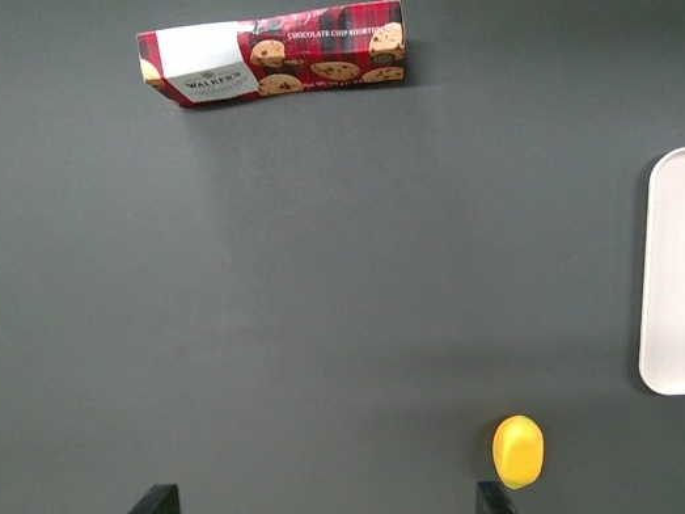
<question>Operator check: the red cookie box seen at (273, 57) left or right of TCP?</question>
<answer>Left</answer>
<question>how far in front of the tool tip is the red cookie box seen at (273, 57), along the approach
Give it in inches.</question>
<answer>12.9 in</answer>
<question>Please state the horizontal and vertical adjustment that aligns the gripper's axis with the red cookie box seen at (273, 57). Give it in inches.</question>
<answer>Left by 2.5 in, up by 9.3 in</answer>
